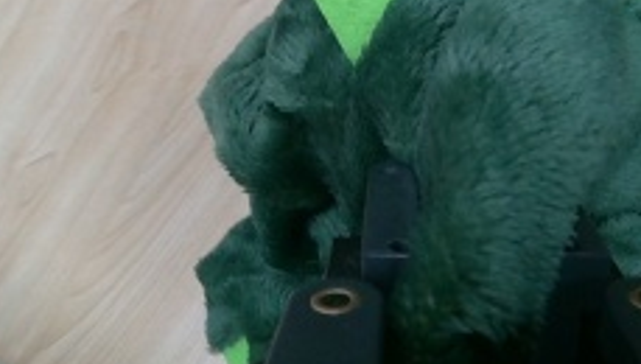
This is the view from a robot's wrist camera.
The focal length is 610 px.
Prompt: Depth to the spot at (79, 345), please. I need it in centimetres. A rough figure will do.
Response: Close to 31 cm.

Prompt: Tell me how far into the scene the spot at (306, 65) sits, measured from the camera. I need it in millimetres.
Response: 107 mm or so.

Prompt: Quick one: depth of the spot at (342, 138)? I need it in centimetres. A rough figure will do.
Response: 10 cm or so.

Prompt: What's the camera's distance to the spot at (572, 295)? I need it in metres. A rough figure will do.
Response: I'd estimate 0.07 m.

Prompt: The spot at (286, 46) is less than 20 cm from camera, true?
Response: Yes

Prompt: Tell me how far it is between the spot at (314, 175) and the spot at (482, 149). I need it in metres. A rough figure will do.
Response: I get 0.06 m.

